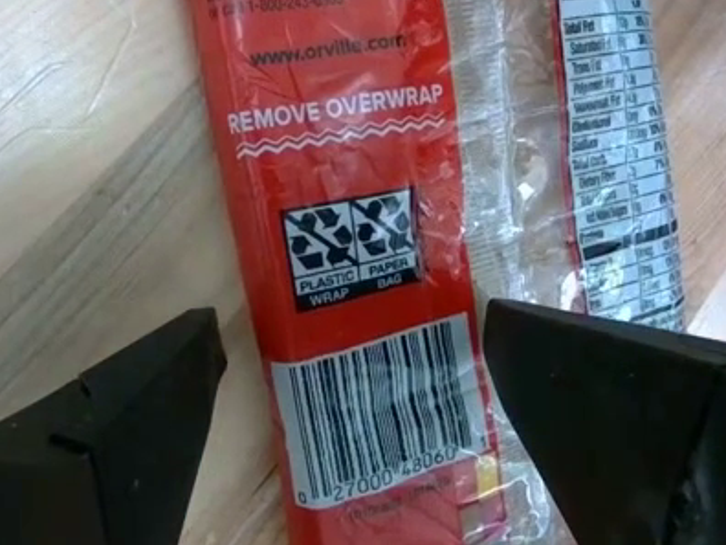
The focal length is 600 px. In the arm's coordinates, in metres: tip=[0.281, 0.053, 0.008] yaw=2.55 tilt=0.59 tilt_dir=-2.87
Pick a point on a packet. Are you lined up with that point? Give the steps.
Packet: pixel (334, 184)
Spot straight below the gripper: (346, 331)
Error right in the picture ≈ -0.008 m
Error up in the picture ≈ 0.025 m
Picture right, in the arm's axes = (cos(yaw), sin(yaw)) = (cos(2.55), sin(2.55)) = (-0.830, 0.558)
Picture up, in the arm's axes = (-sin(yaw), cos(yaw)) = (-0.558, -0.830)
Move = error right * picture right + error up * picture up = -0.008 * (-0.830, 0.558) + 0.025 * (-0.558, -0.830) = (-0.007, -0.025) m
New position = tip + move = (0.281, 0.053) + (-0.007, -0.025) = (0.274, 0.028) m
Distance to move = sqrt((-0.007)^2 + (-0.025)^2) = 0.026 m
Lined up (within 0.02 m)? 0.026 >= 0.02, so no
